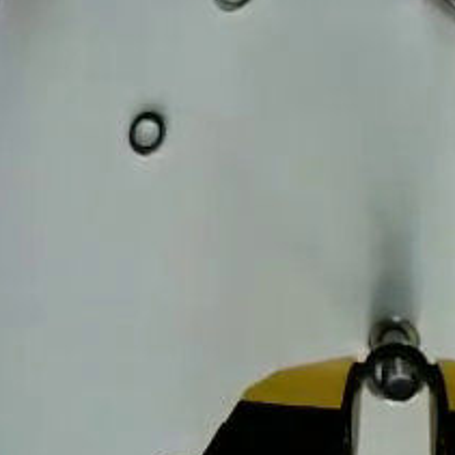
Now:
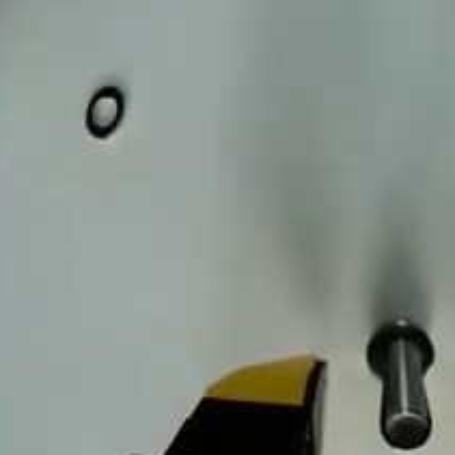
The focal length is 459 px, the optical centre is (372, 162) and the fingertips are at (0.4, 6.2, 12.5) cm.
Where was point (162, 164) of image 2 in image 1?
[197, 185]
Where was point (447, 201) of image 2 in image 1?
[435, 232]
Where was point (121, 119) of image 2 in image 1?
[162, 141]
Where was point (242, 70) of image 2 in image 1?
[269, 109]
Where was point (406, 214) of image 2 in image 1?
[403, 241]
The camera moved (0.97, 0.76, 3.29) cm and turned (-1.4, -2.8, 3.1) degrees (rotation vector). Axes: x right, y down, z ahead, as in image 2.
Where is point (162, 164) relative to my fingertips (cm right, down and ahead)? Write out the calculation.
Same point in image 1: (197, 185)
Lens distortion: noticeable, but triangulation still works here
With the camera's turn undone = (197, 185) rotated by (1.4, 2.8, -3.1) degrees = (224, 182)
Parallax in x = 224 - 162 = 62 px
Pixels from centre = 224 - 372 = -148 px
Depth = (focal length * move right - pixels from centre * move ahead) / parallax = (459 * 0.97 - (-148) * 3.29) / 62 = (445.23 - (-486.92)) / 62 = 932.15 / 62 = 15.0 cm
Right of the camera: about -7.4 cm
Down from the camera: about 0.1 cm
Offset = (right, down, depth) - fingertips = (-7.4, 0.1, 15.0) - (0.4, 6.2, 12.5) = (-7.8, -6.1, 2.5) cm
Would closing now pinch that exact spot? no
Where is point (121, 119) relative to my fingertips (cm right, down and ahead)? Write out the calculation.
Same point in image 1: (162, 141)
Lens distortion: too large to triangulate
Depth: about 14.6 cm
Right of the camera: about -9.0 cm
Down from the camera: about -1.5 cm
Offset = (right, down, depth) - fingertips = (-9.0, -1.5, 14.6) - (0.4, 6.2, 12.5) = (-9.4, -7.7, 2.1) cm
Would closing now pinch that exact spot? no
